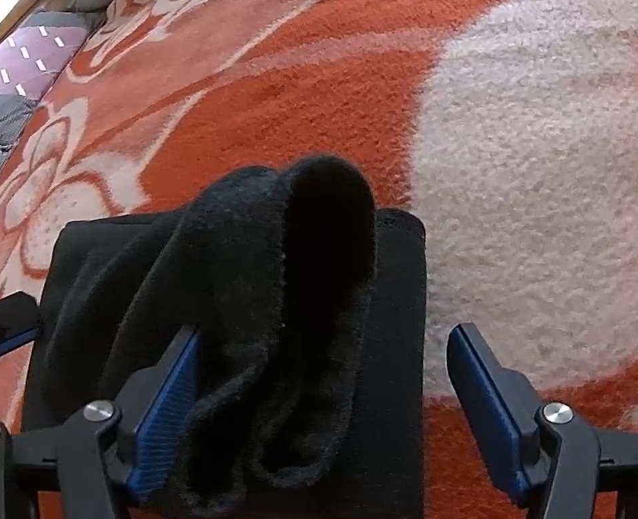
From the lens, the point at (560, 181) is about 170 mm away.
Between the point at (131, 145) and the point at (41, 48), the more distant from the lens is the point at (41, 48).
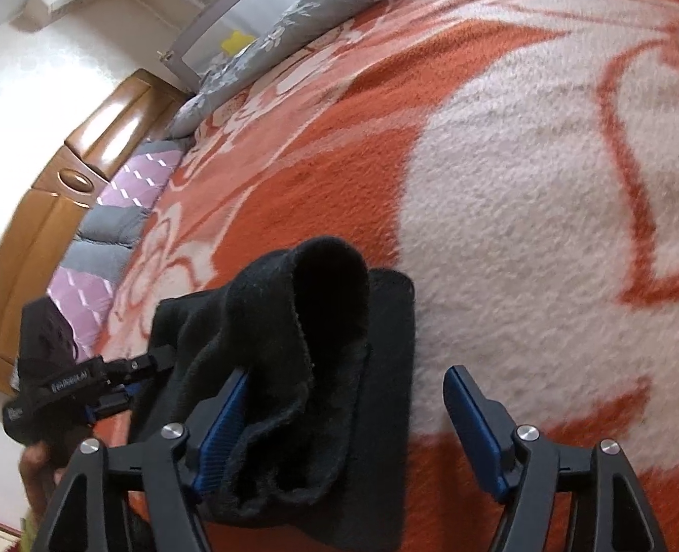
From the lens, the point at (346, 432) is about 120 mm away.
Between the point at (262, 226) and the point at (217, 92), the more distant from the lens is the point at (217, 92).
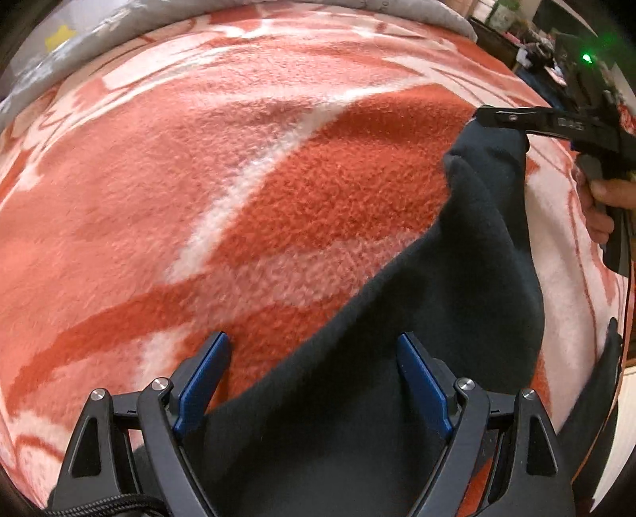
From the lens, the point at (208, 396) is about 90 mm away.
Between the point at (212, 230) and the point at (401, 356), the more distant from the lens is the point at (212, 230).
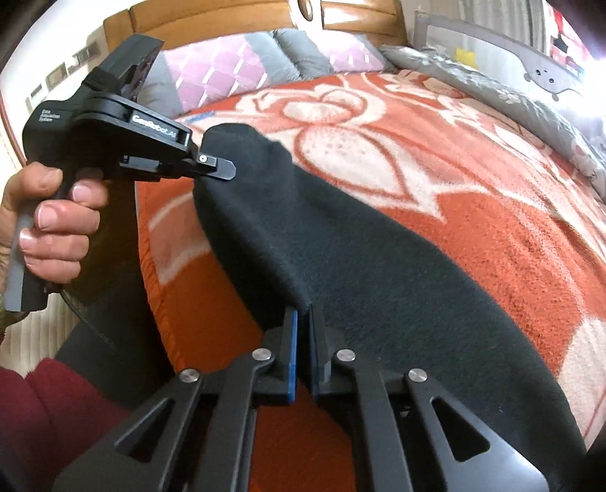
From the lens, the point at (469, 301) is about 138 mm away.
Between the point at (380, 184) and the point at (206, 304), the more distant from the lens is the point at (380, 184).
